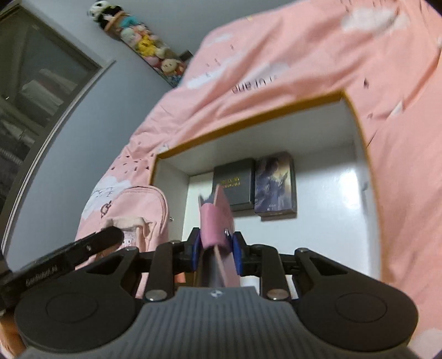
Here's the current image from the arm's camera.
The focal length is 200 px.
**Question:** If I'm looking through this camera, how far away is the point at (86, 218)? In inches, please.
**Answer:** Looks like 18.1 inches.

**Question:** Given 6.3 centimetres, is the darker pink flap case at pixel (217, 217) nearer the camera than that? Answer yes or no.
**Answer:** no

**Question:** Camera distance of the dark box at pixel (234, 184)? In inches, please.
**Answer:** Approximately 12.5 inches.

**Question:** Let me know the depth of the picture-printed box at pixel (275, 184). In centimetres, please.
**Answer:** 28.3 centimetres, roughly.

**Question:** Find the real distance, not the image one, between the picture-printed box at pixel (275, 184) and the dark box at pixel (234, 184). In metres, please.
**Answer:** Just about 0.066 metres.

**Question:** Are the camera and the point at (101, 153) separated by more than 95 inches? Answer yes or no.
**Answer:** no

